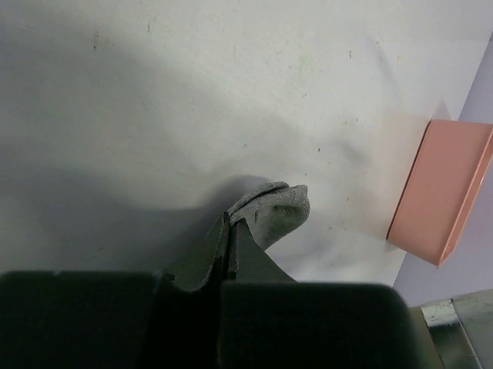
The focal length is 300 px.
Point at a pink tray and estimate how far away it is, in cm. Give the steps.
Position in the image: (454, 153)
Opposite edges: (417, 255), (466, 122)
Apparent size = √((466 − 417)² + (255 − 122)²) = 142 px
Physical size ≈ 21.7 cm
Distance = focal length × physical size / apparent size = 300 × 21.7 / 142 = 45.8 cm
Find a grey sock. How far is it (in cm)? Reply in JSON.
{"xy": [276, 207], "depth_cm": 17.3}
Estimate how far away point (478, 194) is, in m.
0.678
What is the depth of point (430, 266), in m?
0.719
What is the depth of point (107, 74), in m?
0.107
